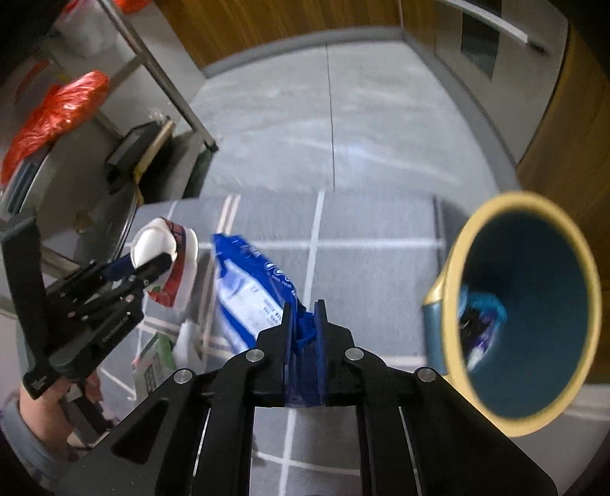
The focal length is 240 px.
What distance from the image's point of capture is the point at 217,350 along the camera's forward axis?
9.47 inches

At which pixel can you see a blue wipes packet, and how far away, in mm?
(251, 289), 174 mm

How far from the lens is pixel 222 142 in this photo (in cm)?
74.7

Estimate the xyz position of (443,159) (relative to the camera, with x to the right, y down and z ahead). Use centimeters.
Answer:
(36.5, -24.4, 50.7)

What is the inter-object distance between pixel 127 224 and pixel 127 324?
383 millimetres

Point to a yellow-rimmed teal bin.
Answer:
(530, 305)

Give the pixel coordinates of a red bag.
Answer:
(57, 118)

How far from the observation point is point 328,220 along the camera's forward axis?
0.261 m

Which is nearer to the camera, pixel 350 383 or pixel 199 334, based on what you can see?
pixel 350 383

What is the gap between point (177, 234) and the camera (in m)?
0.220

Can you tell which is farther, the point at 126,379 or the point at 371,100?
the point at 371,100

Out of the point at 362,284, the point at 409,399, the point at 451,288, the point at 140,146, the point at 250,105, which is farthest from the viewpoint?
the point at 250,105

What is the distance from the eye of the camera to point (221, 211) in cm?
30.8

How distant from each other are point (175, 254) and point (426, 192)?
0.520 m

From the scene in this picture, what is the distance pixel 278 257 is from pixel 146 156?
0.529 meters

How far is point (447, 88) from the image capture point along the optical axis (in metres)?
0.574

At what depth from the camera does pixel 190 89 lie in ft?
3.282

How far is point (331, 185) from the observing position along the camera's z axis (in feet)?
1.830

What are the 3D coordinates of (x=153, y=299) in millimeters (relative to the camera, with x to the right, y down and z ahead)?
(-150, 47, 193)

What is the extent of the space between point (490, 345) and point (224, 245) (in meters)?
0.465
